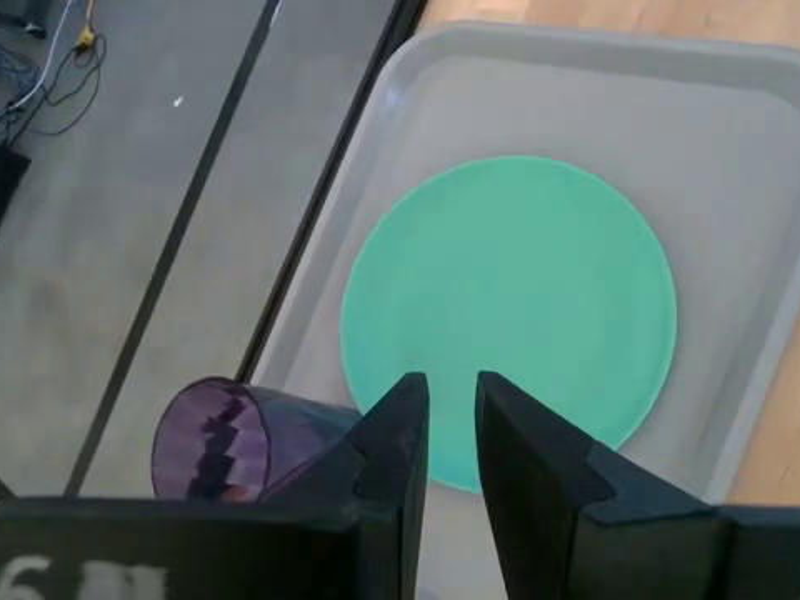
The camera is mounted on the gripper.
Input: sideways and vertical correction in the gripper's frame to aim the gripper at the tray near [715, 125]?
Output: right by 21.2cm; up by 4.6cm
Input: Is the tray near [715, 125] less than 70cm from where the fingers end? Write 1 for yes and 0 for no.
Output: 1
